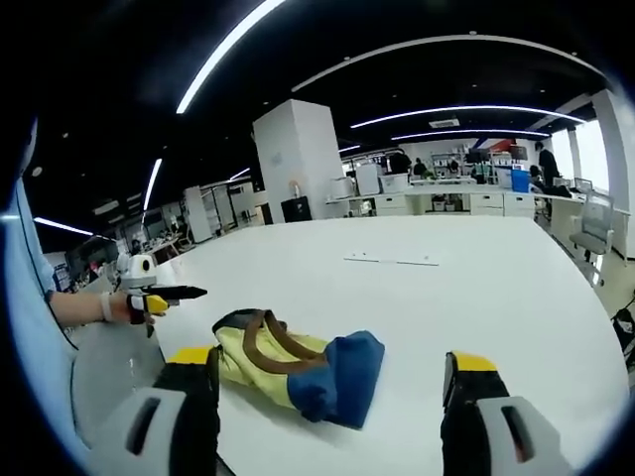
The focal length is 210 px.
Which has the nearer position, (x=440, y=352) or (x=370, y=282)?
(x=440, y=352)

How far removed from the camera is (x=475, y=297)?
324 millimetres

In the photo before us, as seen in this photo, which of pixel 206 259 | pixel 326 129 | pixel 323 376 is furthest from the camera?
pixel 326 129

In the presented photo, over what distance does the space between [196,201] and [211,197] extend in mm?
495

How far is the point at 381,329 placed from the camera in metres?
0.324

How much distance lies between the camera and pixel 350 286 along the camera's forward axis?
488 millimetres

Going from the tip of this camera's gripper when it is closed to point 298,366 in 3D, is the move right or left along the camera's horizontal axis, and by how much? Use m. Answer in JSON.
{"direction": "left", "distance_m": 0.047}

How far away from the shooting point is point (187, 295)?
13.14 inches

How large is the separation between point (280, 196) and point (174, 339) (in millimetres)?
3092

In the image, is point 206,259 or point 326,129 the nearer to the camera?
point 206,259

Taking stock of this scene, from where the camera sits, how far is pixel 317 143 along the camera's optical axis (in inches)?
117.01

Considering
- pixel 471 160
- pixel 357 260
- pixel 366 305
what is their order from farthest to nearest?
1. pixel 471 160
2. pixel 357 260
3. pixel 366 305

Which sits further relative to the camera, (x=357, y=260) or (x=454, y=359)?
(x=357, y=260)

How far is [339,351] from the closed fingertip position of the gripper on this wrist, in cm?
13.9

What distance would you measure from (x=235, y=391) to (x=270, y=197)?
11.363 feet

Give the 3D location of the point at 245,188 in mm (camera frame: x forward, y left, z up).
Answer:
(5680, 2480, 1916)

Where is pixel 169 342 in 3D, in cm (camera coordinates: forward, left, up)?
(36.2, 38.6, -21.6)

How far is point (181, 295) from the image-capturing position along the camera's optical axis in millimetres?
331

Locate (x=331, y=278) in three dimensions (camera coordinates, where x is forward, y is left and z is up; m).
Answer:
(0.546, -0.008, -0.066)

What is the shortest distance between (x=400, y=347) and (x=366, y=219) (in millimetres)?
943

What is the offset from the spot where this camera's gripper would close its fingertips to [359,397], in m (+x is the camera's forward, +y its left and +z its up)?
(0.070, -0.024, -0.110)

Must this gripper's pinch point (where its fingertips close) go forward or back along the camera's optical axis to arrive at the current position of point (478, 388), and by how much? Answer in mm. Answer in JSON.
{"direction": "back", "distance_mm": 67}

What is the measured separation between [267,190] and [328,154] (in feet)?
3.983

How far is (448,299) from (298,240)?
30.76 inches

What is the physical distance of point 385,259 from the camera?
0.585m

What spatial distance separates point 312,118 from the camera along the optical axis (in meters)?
2.847

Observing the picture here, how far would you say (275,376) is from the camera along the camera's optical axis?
0.685ft
